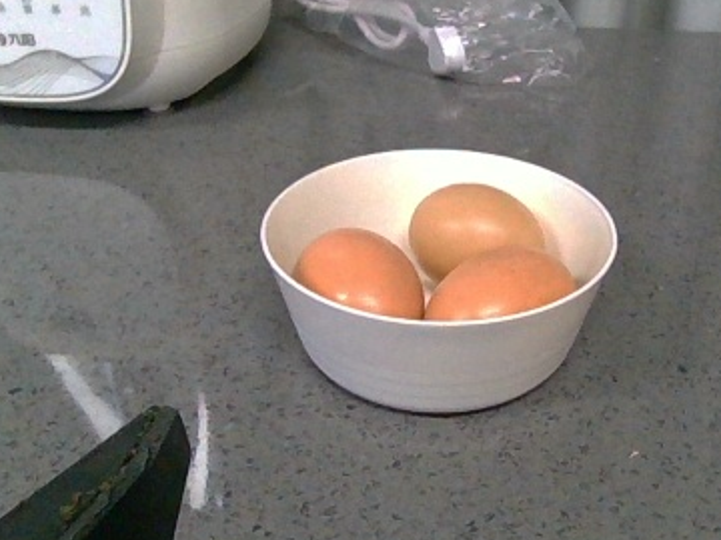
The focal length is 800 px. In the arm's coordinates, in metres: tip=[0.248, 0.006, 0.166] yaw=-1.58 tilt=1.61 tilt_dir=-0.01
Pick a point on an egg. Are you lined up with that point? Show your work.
Egg: pixel (347, 265)
Spot straight below the gripper: below the picture
Offset right in the picture: about -0.036 m
Offset up in the picture: about 0.147 m
Picture right, in the arm's axes = (cos(yaw), sin(yaw)) = (cos(-1.58), sin(-1.58)) = (-0.009, -1.000)
Picture up, in the arm's axes = (-sin(yaw), cos(yaw)) = (1.000, -0.009)
Move = offset right * picture right + offset up * picture up = -0.036 * (-0.009, -1.000) + 0.147 * (1.000, -0.009) = (0.147, 0.035) m
Target = tip + move = (0.248, 0.006) + (0.147, 0.035) = (0.395, 0.041) m
Length of the move = sqrt(0.147^2 + 0.035^2) = 0.151 m
Lined up (within 0.02 m)? 0.151 >= 0.02, so no
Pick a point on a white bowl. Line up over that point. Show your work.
White bowl: pixel (405, 365)
Spot straight below the gripper: below the picture
Offset right in the picture: about -0.017 m
Offset up in the picture: about 0.114 m
Picture right, in the arm's axes = (cos(yaw), sin(yaw)) = (cos(-1.58), sin(-1.58)) = (-0.009, -1.000)
Picture up, in the arm's axes = (-sin(yaw), cos(yaw)) = (1.000, -0.009)
Move = offset right * picture right + offset up * picture up = -0.017 * (-0.009, -1.000) + 0.114 * (1.000, -0.009) = (0.114, 0.016) m
Target = tip + move = (0.248, 0.006) + (0.114, 0.016) = (0.362, 0.022) m
Length of the move = sqrt(0.114^2 + 0.016^2) = 0.115 m
Lined up to begin with (within 0.02 m)? 0.115 >= 0.02, so no
